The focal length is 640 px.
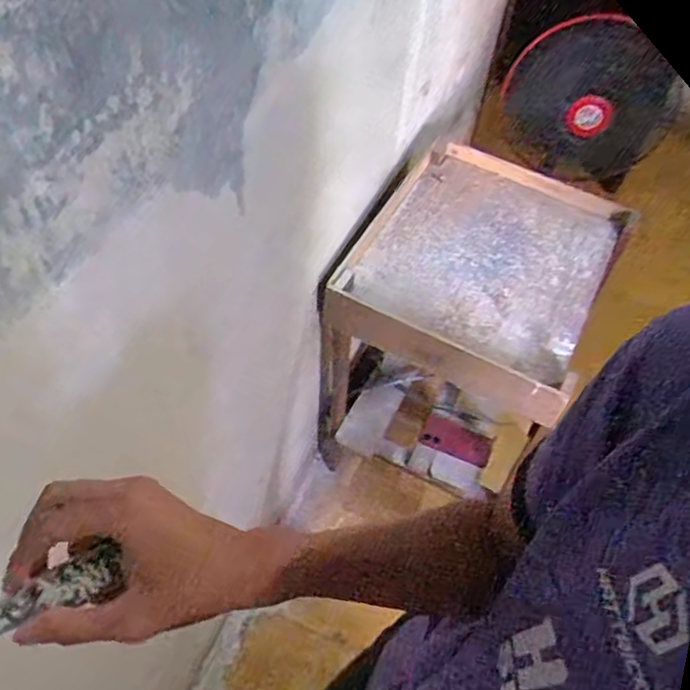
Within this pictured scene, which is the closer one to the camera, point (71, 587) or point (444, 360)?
point (71, 587)

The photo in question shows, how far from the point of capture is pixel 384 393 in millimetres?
1638

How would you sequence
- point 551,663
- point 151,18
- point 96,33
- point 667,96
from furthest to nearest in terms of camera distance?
1. point 667,96
2. point 151,18
3. point 96,33
4. point 551,663

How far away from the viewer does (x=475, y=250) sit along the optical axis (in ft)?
4.28

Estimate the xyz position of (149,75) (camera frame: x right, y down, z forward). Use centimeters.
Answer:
(-15.5, -21.2, 50.5)

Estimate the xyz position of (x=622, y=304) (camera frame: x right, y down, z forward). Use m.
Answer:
(0.548, -0.080, 1.263)

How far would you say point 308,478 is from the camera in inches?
66.86

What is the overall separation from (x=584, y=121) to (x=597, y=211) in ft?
1.46

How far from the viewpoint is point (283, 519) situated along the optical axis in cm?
171.4

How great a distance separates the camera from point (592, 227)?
4.495 feet

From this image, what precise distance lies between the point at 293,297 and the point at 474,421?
55.8 centimetres

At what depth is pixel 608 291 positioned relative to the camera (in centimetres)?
127.7

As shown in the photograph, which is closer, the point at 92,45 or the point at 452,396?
the point at 92,45

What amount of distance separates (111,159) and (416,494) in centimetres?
145.9

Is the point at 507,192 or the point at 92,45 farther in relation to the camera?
the point at 507,192

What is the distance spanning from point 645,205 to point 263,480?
3.667 ft

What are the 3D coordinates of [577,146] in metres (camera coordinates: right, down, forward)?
(0.720, -0.613, 1.975)

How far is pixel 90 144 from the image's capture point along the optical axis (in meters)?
0.47

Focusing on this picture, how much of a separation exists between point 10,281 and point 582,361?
3.179ft

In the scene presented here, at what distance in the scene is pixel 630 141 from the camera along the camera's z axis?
6.632 ft

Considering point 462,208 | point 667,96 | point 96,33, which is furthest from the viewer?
point 667,96

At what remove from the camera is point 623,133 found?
6.468 feet

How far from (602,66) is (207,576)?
6.543 ft
